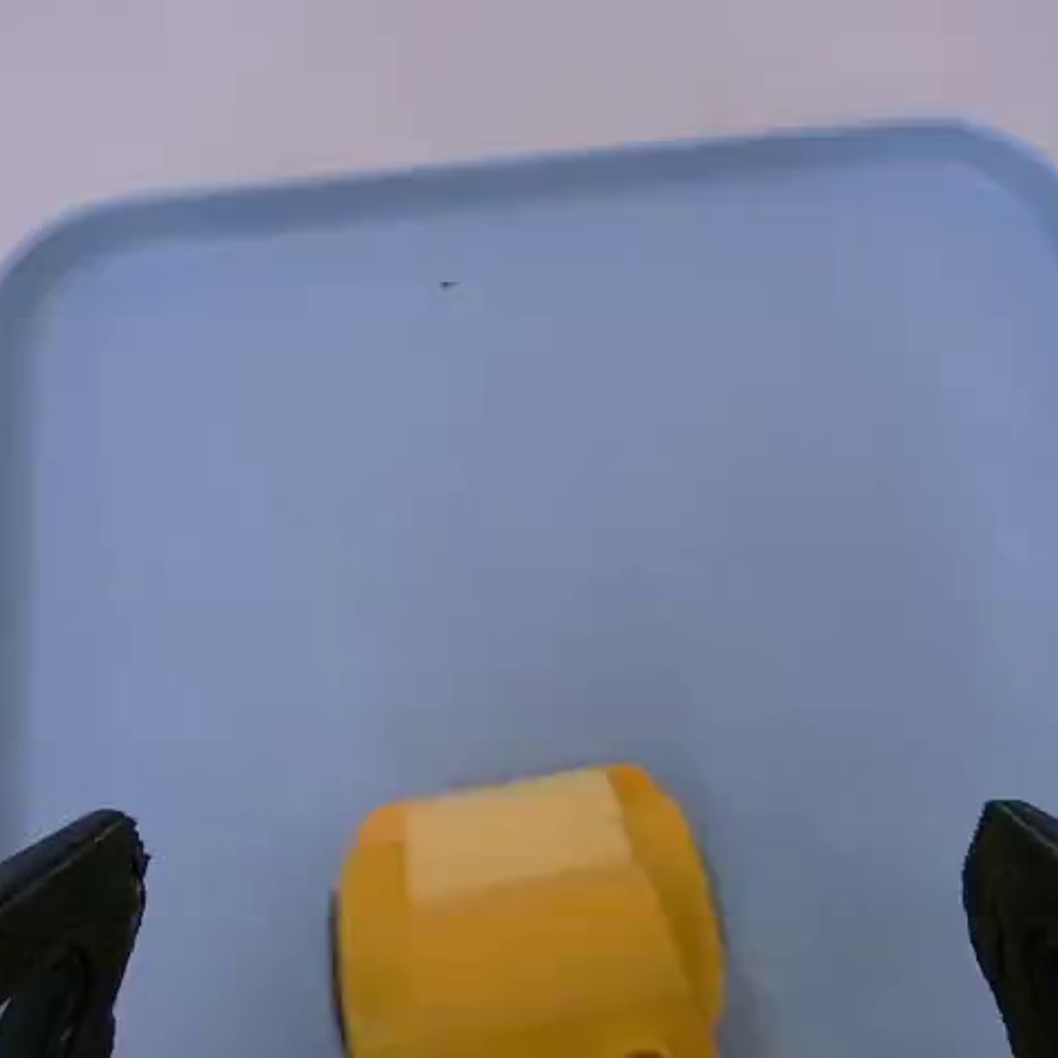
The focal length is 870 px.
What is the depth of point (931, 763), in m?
0.174
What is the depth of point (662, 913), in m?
0.133
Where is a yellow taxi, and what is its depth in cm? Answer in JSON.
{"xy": [534, 948], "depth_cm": 12.7}
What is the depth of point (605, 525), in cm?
19.3
